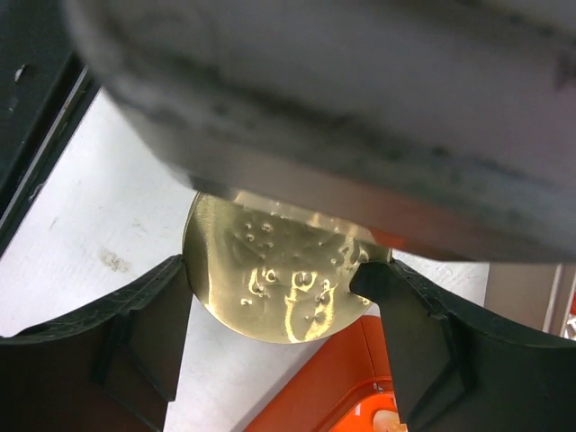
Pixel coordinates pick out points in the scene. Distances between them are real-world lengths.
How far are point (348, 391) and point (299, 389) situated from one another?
0.06 metres

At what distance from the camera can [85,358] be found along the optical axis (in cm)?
6.2

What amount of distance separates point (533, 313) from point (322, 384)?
4.49 inches

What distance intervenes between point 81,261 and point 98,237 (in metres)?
0.02

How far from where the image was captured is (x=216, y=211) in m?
0.13

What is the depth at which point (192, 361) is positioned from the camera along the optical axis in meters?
0.24

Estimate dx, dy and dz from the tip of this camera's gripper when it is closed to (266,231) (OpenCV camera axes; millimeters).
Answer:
(-4, -13, -20)

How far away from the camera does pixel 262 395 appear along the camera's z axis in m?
0.24

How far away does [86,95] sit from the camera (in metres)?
0.19

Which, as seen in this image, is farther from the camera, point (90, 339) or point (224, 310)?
point (224, 310)

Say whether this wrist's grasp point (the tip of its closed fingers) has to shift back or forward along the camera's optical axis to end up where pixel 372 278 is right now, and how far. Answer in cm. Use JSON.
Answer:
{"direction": "back", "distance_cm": 2.0}

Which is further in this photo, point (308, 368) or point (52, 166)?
point (308, 368)

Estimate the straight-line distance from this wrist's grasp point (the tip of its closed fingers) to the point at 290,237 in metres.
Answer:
0.02

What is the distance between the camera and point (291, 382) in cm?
23.7

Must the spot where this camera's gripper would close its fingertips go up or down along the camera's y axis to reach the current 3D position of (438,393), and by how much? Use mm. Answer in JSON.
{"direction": "down", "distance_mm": 19}

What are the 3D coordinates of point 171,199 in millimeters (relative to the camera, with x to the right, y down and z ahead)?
(-65, -9, 201)

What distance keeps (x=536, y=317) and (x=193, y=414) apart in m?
0.23

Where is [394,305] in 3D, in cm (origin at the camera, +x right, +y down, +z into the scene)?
(3.2, 2.7, 10.5)

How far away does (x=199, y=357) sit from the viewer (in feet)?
0.78

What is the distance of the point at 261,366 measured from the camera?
9.31 inches

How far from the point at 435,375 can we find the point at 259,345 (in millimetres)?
170

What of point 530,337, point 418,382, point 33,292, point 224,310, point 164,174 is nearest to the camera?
point 530,337

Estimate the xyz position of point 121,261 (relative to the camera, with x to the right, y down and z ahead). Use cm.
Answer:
(-10.0, 2.8, 21.5)

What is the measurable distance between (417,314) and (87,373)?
0.240 ft

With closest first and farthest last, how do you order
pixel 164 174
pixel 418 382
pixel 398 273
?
1. pixel 418 382
2. pixel 398 273
3. pixel 164 174

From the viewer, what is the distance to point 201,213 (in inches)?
5.01

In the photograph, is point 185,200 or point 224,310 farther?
point 185,200
